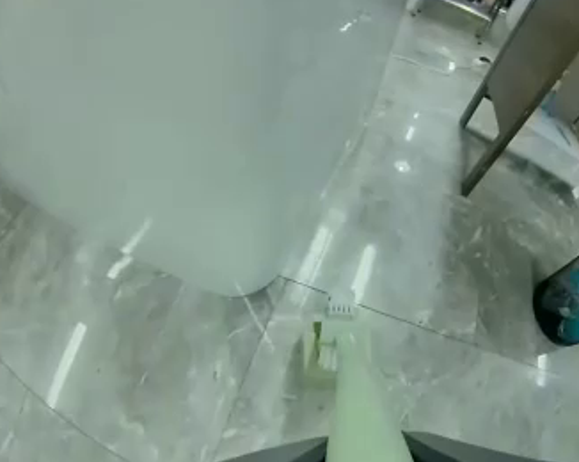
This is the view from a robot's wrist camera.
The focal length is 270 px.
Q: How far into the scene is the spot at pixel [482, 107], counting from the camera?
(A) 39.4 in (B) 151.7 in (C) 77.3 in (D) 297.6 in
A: A
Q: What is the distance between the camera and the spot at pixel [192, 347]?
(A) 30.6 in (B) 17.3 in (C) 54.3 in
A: B
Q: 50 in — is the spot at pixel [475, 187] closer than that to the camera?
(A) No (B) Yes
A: B
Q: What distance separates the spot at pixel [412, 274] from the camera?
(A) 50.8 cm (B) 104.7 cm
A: A
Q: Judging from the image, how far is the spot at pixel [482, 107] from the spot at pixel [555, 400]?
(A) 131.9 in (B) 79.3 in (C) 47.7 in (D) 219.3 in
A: C
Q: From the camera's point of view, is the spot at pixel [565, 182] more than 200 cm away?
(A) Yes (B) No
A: B
